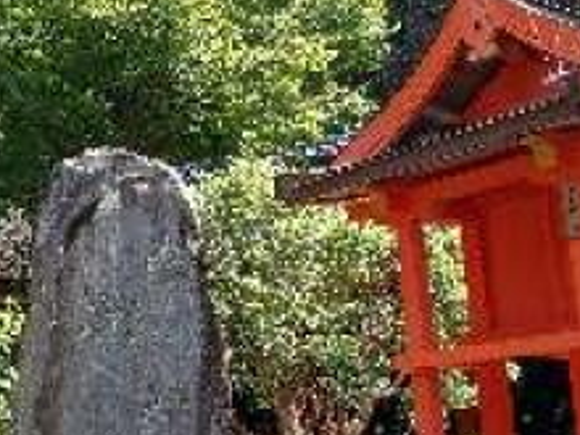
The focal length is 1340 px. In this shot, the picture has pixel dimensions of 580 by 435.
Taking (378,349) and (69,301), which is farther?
(378,349)

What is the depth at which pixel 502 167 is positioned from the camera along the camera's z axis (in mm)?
8176

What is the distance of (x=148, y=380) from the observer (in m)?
6.94

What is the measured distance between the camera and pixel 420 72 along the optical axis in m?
8.83

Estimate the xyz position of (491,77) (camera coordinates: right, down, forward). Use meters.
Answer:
(1.33, -0.93, 8.88)

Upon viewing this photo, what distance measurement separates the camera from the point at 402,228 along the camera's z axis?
9.03 meters

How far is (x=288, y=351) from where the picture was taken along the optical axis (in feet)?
40.7

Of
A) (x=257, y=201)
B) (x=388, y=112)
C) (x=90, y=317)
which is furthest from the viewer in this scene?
(x=257, y=201)

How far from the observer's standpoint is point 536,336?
7900mm

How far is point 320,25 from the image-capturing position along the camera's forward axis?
19.3 metres

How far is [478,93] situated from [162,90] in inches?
268

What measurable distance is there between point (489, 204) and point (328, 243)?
398cm

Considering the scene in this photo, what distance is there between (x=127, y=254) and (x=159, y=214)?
0.29m

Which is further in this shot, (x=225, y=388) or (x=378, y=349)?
(x=378, y=349)

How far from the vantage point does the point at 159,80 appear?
49.8 feet

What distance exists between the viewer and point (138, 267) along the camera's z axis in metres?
7.10

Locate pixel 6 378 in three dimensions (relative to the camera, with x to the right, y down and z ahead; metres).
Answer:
(-1.98, 1.12, 9.31)

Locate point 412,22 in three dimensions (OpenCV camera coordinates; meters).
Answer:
(2.39, -3.81, 26.01)

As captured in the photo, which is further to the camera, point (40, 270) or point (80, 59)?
point (80, 59)

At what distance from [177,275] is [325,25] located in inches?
501

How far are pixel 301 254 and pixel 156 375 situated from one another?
18.5ft

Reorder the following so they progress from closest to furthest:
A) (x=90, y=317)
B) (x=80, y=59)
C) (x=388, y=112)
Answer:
1. (x=90, y=317)
2. (x=388, y=112)
3. (x=80, y=59)

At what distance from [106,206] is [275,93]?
29.4 feet
